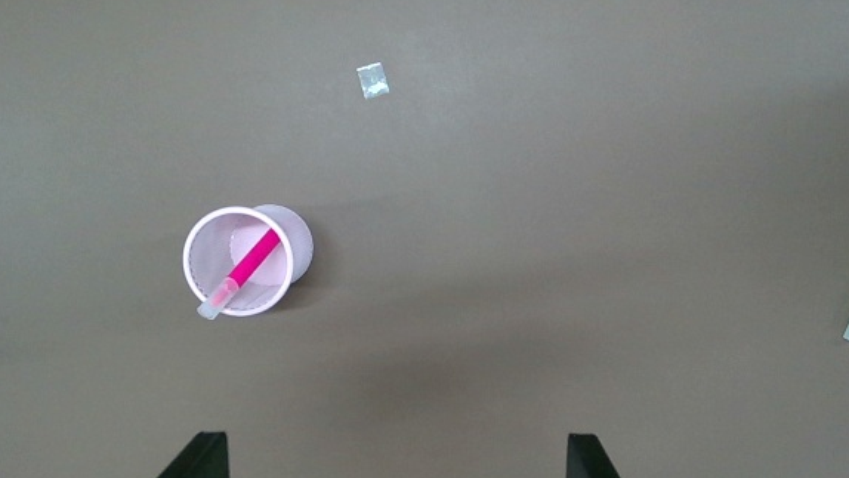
Lining my fingers up with the pink marker at <249, 264> takes a sideways move of 15 cm to the left.
Aligning the TCP with the small pale scrap at <370, 74> requires a shift to the left.
The gripper's remaining advance to be level with the pink marker at <249, 264> is 33 cm.
